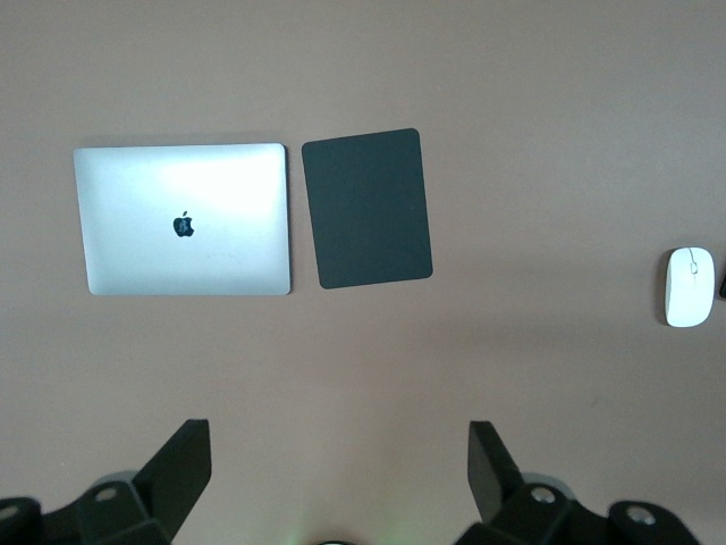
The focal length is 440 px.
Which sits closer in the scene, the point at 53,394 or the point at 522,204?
the point at 522,204

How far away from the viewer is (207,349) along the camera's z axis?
663 millimetres

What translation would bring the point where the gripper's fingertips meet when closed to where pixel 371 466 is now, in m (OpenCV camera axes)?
(0.018, 0.231, 0.518)

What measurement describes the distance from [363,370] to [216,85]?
0.455 m

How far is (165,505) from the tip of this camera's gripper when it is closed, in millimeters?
64

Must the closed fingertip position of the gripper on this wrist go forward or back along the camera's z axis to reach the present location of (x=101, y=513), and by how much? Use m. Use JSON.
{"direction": "back", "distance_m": 0.067}

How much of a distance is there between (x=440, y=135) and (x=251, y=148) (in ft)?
0.856

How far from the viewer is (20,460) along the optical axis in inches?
27.78

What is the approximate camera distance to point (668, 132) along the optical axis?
58.7cm

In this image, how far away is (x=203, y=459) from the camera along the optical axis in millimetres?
148

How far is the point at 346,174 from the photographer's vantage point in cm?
61.2

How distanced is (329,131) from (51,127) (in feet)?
1.305

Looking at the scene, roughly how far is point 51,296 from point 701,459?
101.2 cm

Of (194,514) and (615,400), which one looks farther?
(194,514)

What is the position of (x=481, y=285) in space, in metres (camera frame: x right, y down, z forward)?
(0.165, 0.012, 0.631)

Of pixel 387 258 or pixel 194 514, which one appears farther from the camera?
pixel 194 514

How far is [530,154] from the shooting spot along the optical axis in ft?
1.966

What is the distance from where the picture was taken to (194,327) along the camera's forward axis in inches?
25.92

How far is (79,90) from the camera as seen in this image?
2.003 feet

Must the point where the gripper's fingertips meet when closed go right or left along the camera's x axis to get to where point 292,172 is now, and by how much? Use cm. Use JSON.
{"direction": "left", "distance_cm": 9.4}

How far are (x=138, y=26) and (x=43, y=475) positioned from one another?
2.315 feet

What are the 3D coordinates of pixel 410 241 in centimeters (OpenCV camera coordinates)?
(6.1, -5.1, 62.4)

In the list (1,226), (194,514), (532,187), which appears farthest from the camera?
(194,514)

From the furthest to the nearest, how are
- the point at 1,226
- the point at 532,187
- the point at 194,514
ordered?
1. the point at 194,514
2. the point at 1,226
3. the point at 532,187

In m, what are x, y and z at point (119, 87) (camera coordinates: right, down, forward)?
(-0.345, -0.264, 0.608)

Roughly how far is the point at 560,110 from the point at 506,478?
1.946 ft

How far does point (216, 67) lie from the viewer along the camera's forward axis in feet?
1.962
